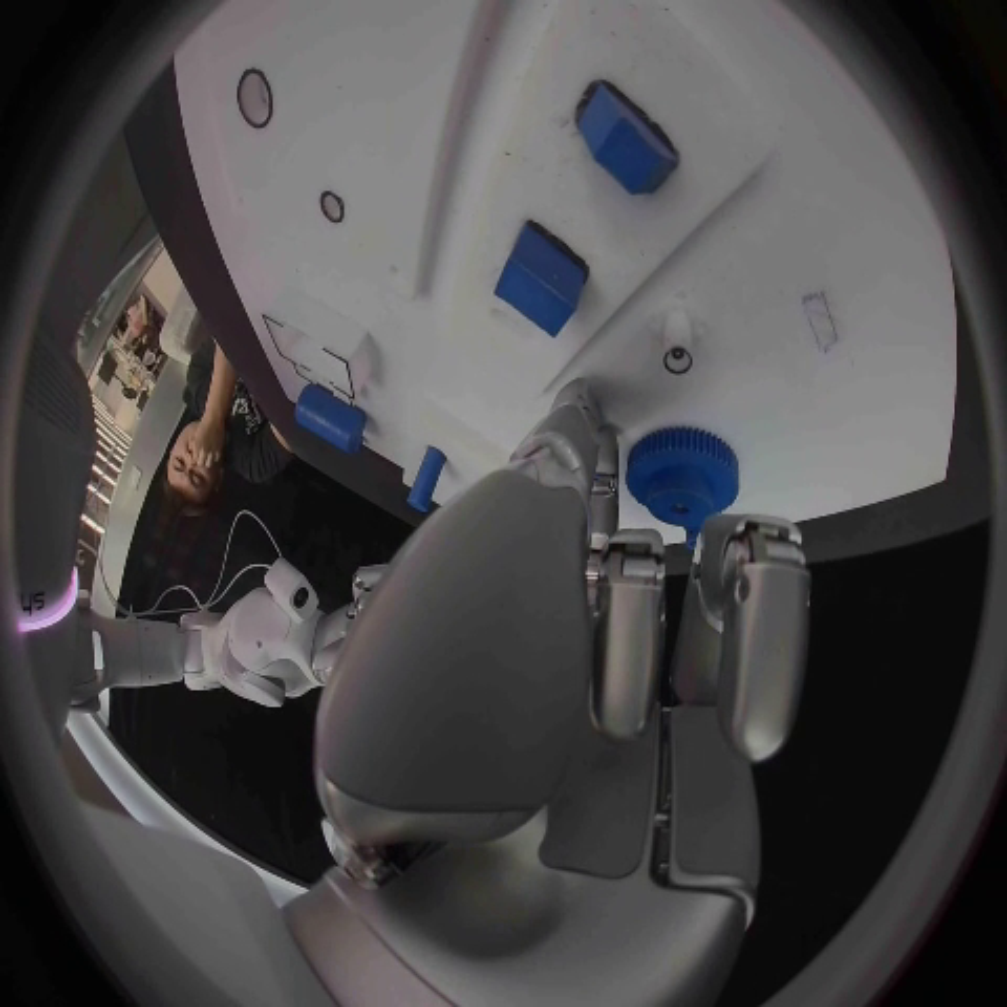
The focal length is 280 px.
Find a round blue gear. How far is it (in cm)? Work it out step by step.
Location: (676, 477)
Opposite edges: (650, 510), (716, 436)
Apparent span = √((716 - 650)² + (510 - 436)²) = 99 px
Real span ≈ 4.5 cm
Depth = focal length · real span / apparent span = 280 · 4.5 / 99 = 12.7 cm
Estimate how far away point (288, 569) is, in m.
0.242
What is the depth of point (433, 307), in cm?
11.2
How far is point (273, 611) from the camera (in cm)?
22.5
